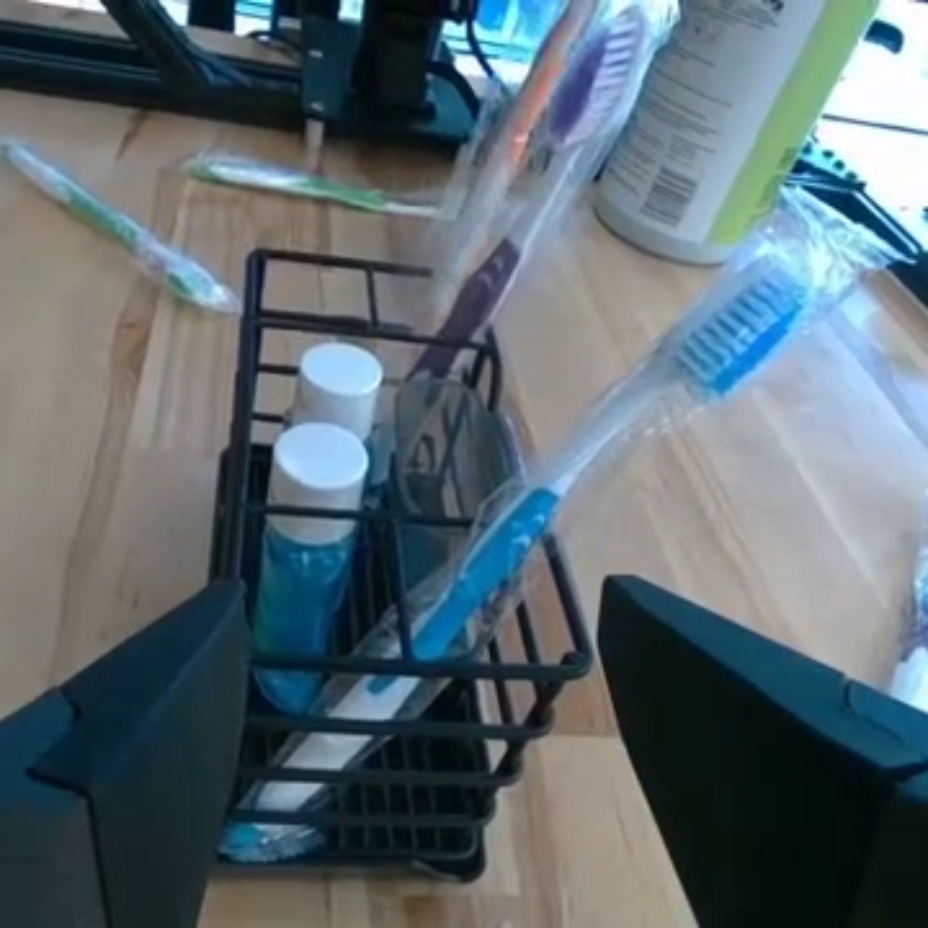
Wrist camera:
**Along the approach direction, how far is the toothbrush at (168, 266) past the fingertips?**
about 33.7 cm

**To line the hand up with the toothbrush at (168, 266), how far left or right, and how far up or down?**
left 10.8 cm / up 0.0 cm

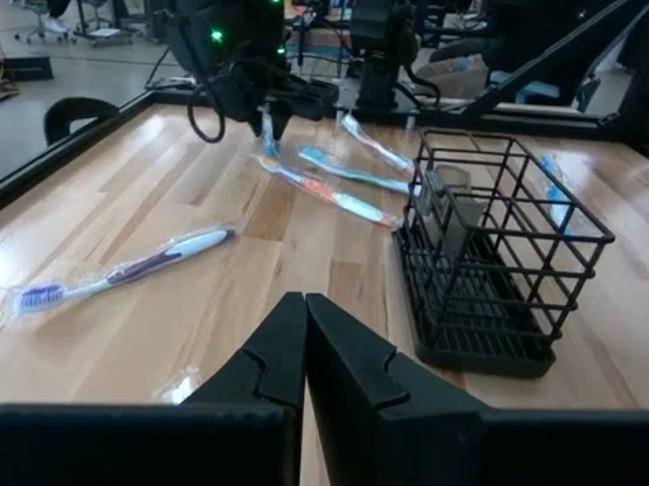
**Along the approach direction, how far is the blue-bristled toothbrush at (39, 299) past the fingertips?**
about 17.5 cm

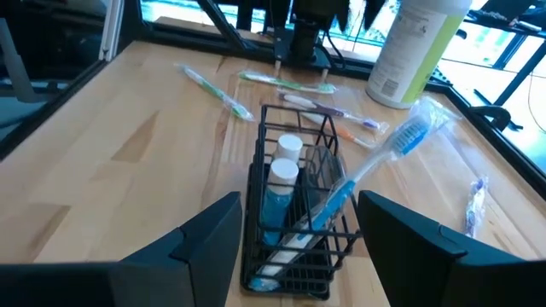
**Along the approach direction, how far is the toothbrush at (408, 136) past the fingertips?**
about 6.9 cm

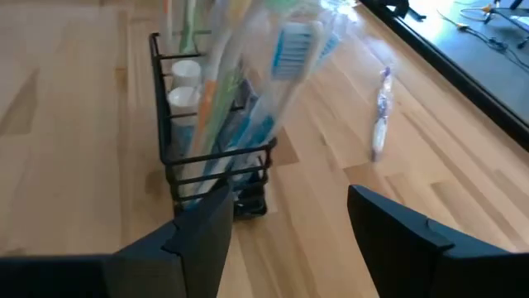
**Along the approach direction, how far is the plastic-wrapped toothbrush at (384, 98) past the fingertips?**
about 29.4 cm

